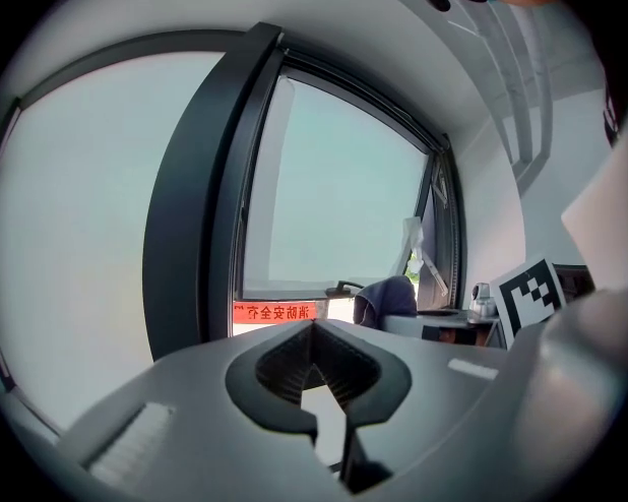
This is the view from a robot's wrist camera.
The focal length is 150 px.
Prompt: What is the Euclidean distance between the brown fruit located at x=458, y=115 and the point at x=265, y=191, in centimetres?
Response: no brown fruit in this image

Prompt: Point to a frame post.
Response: x=196, y=212

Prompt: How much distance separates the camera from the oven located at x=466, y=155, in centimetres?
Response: no oven in view

